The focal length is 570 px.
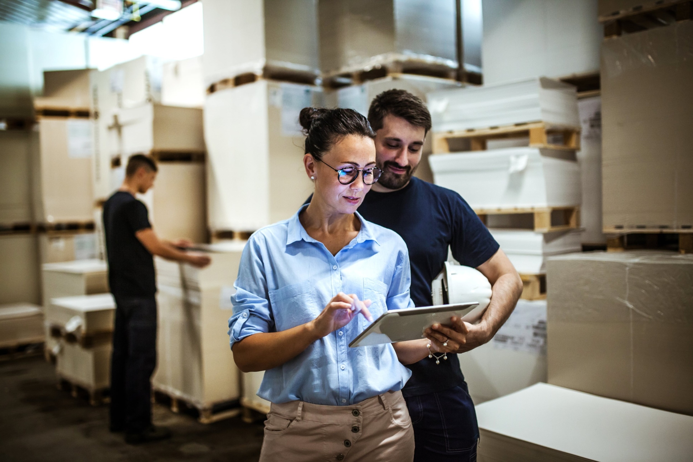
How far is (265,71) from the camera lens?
15.1 feet

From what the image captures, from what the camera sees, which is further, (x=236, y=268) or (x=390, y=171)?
(x=236, y=268)

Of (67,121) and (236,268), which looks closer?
(236,268)

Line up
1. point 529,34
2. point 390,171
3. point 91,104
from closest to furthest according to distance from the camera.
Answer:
point 390,171, point 529,34, point 91,104

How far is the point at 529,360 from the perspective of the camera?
3297 mm

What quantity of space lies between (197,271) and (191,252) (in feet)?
0.68

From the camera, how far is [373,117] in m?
2.21

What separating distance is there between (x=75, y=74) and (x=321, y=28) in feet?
14.0

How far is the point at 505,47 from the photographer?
3.81 m

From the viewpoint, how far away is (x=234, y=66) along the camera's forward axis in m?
4.79

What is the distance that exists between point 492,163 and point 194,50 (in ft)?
18.2

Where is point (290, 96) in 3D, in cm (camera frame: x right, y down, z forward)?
(-45, -108, 461)

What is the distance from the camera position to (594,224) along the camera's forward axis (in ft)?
12.2

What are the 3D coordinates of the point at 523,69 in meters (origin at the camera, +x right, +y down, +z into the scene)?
(1.16, -1.06, 3.74)

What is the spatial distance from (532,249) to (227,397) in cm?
275

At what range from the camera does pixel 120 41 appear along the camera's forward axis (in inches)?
342

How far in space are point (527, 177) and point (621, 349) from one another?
1.09 metres

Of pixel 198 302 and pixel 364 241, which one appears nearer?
pixel 364 241

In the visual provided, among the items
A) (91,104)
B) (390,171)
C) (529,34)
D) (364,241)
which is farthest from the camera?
(91,104)

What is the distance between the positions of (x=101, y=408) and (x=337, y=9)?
404 centimetres

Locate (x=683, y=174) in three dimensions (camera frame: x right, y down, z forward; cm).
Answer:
(170, -29, 288)

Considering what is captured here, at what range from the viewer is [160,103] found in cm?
545

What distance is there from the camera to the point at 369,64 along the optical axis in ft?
13.5
